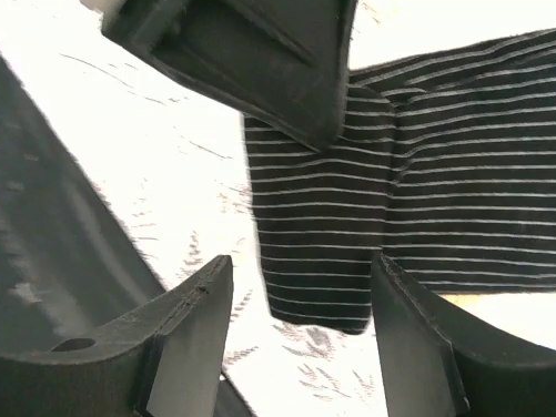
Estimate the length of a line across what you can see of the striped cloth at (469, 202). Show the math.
Actual size ≈ 8.9 cm
Edge pixels: (447, 51), (482, 291)
Apparent size = √((482 − 447)² + (291 − 51)²) = 243 px
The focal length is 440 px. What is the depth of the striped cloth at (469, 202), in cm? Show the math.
Distance = focal length × actual size / apparent size = 440 × 8.9 / 243 = 16.1 cm
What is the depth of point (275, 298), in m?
0.178
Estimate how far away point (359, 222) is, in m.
0.156
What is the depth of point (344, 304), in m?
0.164
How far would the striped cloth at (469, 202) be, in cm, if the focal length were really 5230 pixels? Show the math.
Distance = focal length × actual size / apparent size = 5230 × 8.9 / 243 = 191.6 cm
